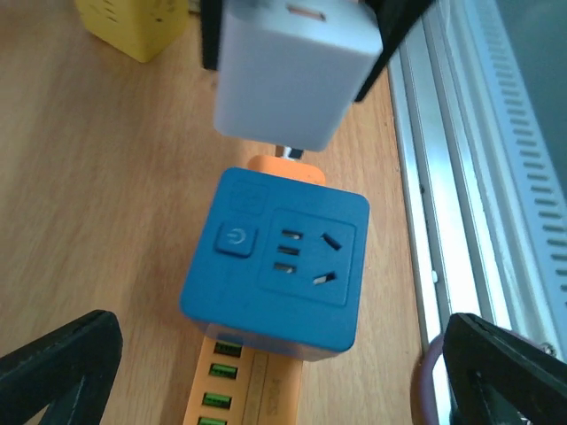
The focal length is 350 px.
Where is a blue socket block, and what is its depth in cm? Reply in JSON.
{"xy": [275, 281], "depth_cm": 11.7}
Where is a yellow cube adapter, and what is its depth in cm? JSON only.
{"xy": [140, 27], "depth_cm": 23.7}
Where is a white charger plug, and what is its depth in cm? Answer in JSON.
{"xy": [298, 57], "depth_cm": 10.7}
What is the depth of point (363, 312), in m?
0.210
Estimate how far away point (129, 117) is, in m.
0.243
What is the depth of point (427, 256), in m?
0.232
